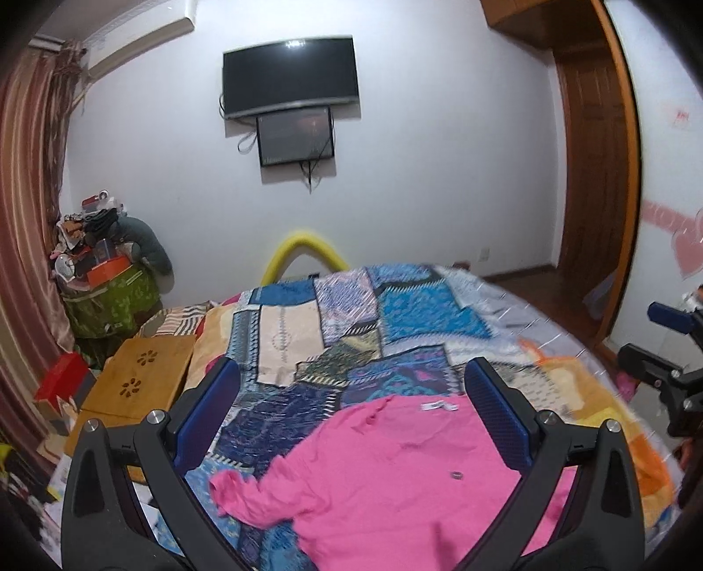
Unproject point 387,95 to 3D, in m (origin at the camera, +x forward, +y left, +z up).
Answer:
(1.299, -0.206, 1.097)

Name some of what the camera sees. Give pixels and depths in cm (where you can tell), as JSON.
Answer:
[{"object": "curtain", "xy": [27, 246]}, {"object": "TV", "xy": [290, 79], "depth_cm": 111.4}, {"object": "patchwork bedspread", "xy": [352, 325], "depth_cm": 66.8}, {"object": "yellow foam arch", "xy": [303, 255], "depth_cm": 158.6}, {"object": "pink buttoned shirt", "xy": [396, 475], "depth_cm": 27.0}, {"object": "low wooden table", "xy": [136, 382], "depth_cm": 52.8}]

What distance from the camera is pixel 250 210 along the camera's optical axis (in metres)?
1.43

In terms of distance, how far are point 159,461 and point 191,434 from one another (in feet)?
0.07

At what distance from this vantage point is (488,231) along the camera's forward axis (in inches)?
70.17

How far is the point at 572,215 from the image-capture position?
64.48 inches

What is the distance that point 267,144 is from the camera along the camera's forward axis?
1.24 m

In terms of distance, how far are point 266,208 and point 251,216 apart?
10.0 centimetres

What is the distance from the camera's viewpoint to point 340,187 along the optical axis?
1481 mm

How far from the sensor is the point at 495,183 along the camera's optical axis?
1.64 meters

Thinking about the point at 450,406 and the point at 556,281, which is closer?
the point at 450,406

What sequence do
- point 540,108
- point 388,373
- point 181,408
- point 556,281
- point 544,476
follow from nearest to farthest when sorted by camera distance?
point 544,476, point 181,408, point 388,373, point 540,108, point 556,281

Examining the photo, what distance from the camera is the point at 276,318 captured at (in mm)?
730

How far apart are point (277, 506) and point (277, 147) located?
145.1cm

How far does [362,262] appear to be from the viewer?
168.6 cm

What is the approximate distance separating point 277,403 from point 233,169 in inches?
52.67

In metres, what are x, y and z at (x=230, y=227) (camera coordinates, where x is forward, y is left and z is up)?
(1.441, 0.716, 0.326)

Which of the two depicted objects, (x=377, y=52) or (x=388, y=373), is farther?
(x=377, y=52)
